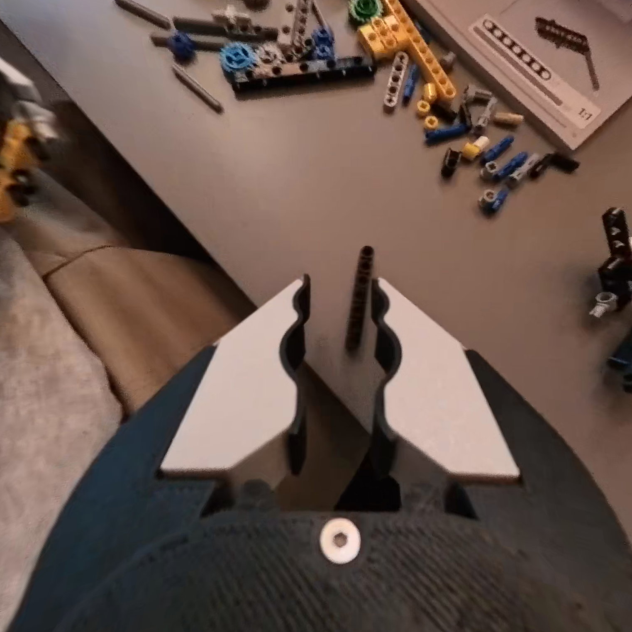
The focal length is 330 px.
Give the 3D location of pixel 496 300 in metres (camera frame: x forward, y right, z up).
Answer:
(0.175, 0.100, 0.009)

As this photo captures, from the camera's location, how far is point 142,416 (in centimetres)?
7.7

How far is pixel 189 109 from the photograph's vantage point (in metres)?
0.20

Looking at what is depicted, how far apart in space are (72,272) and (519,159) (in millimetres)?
268

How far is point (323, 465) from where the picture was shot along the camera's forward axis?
0.633 ft

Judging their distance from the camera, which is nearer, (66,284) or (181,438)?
(181,438)

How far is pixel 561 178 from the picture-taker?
0.18m

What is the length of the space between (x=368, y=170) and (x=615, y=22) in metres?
0.19

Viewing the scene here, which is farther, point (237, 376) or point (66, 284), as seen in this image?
point (66, 284)

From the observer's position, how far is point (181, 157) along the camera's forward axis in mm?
197

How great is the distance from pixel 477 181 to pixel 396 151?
0.05 m

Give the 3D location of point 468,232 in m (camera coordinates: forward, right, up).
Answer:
(0.182, 0.087, 0.048)

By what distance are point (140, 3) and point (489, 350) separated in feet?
0.98

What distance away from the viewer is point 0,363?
6.44 inches

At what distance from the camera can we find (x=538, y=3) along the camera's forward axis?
0.657 feet

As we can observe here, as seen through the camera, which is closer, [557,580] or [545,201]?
[557,580]

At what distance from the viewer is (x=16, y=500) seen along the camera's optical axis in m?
0.15

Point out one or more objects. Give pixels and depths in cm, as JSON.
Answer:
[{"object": "thin black beam", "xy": [360, 299], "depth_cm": 17.3}, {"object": "open booklet", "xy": [547, 40], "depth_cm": 19.5}, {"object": "tabletop", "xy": [289, 178], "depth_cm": 19.2}]
